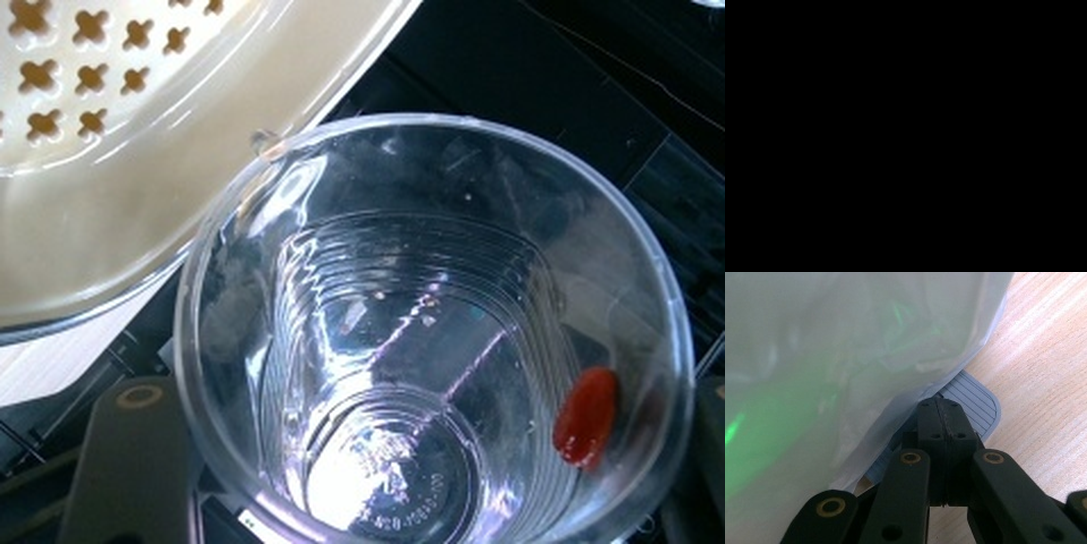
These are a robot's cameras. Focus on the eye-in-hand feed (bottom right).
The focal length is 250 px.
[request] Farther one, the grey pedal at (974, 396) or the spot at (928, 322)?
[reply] The spot at (928, 322).
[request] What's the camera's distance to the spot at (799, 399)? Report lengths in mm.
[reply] 142 mm.
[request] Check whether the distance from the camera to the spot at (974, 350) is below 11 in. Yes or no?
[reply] Yes.
